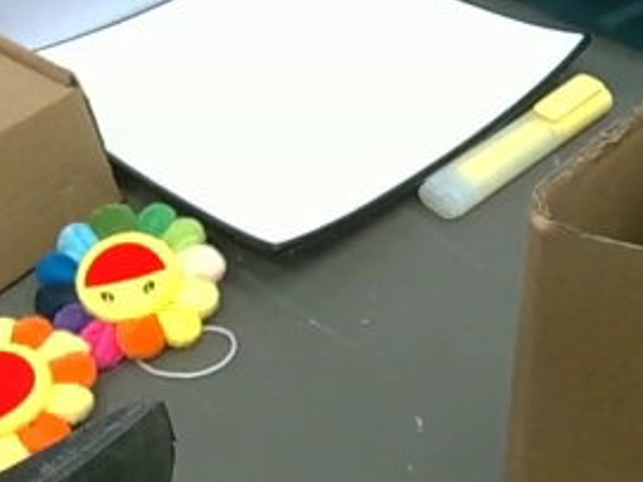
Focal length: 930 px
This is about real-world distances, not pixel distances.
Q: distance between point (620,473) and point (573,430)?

About 12 mm

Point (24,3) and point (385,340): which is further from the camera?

Point (24,3)

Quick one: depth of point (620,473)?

About 157 mm

